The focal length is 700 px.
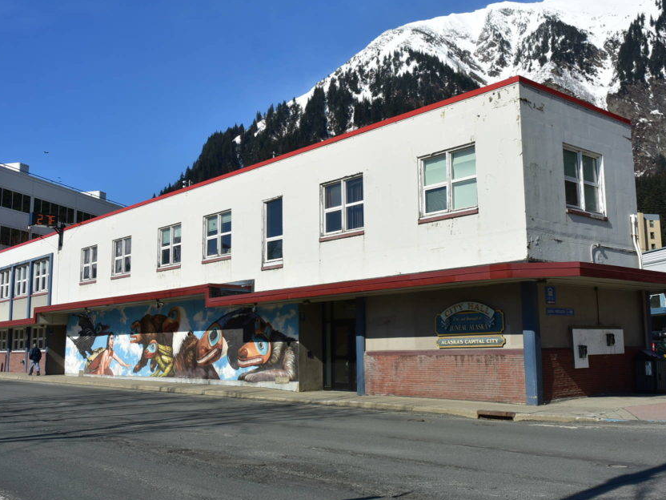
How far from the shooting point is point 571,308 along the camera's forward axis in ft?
53.9

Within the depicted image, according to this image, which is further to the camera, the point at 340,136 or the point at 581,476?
the point at 340,136

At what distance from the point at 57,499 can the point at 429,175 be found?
12.8 m

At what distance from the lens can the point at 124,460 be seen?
30.0 feet

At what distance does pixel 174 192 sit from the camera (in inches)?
1052

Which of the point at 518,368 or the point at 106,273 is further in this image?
the point at 106,273

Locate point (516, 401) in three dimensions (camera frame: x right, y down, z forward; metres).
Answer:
(4.05, 3.33, 15.33)

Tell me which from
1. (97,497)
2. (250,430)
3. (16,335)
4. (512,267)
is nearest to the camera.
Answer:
(97,497)

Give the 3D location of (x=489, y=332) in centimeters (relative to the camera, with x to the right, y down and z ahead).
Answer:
(362, 192, 1607)

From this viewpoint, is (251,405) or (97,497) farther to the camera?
(251,405)

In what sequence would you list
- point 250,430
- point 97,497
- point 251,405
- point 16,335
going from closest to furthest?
point 97,497
point 250,430
point 251,405
point 16,335

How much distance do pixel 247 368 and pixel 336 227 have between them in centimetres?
583

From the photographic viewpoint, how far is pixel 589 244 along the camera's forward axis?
17104 mm

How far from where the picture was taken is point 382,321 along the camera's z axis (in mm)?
18661

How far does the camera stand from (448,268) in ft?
55.3

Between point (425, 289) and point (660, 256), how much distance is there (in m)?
22.0

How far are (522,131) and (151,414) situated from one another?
10.3m

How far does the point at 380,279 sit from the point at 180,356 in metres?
11.6

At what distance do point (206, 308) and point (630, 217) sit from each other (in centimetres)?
1410

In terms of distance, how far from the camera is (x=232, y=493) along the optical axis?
23.1 feet

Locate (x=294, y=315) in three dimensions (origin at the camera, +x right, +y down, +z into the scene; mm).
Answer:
(-1138, 1954, 20848)

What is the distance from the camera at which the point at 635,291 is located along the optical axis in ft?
61.5

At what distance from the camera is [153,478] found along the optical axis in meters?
7.91
